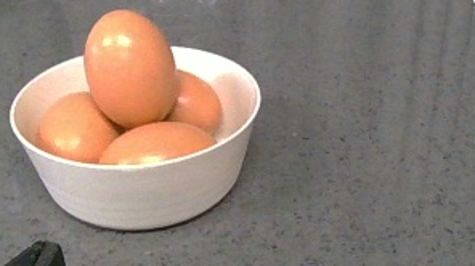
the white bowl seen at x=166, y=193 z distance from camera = 28 centimetres
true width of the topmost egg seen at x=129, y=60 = 4 centimetres
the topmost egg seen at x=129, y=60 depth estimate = 29 centimetres
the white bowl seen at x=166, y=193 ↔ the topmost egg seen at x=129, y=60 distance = 6 centimetres
